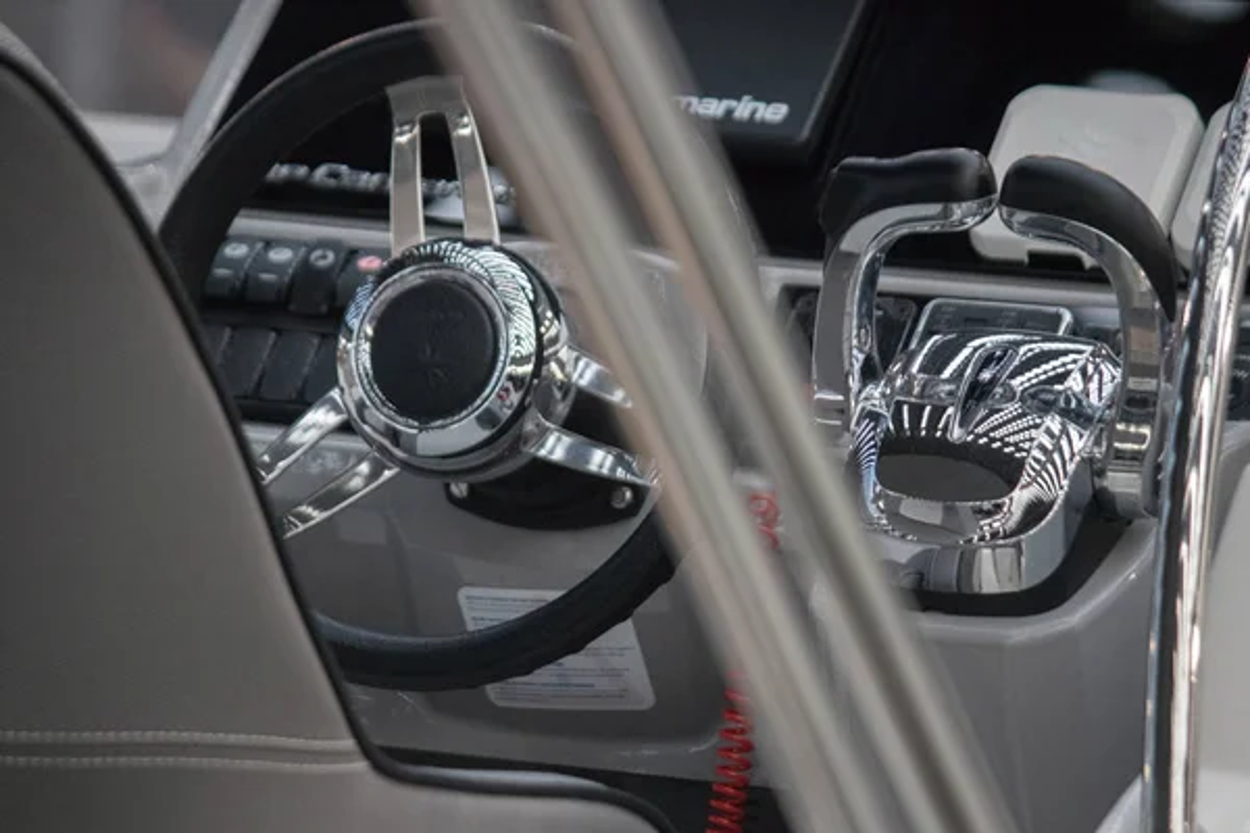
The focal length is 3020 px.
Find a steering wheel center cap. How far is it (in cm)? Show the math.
Pixel: (453, 359)
Edge pixels: (419, 473), (486, 244)
Size in the image = sqrt((486 - 419)**2 + (473 - 244)**2) = 239 px
True size ~ 12.7 cm
Depth = focal length * true size / size in the image = 3020 * 12.7 / 239 = 160.5 cm
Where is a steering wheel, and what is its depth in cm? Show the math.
Pixel: (430, 352)
Edge pixels: (317, 59), (542, 665)
Size in the image = sqrt((542 - 317)**2 + (665 - 59)**2) = 646 px
True size ~ 34.6 cm
Depth = focal length * true size / size in the image = 3020 * 34.6 / 646 = 161.8 cm
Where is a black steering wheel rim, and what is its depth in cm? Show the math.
Pixel: (192, 265)
Edge pixels: (273, 84), (523, 671)
Size in the image = sqrt((523 - 273)**2 + (671 - 84)**2) = 638 px
True size ~ 34.3 cm
Depth = focal length * true size / size in the image = 3020 * 34.3 / 638 = 162.4 cm
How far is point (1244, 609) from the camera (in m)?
1.498
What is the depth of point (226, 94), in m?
2.109
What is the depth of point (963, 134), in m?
1.912
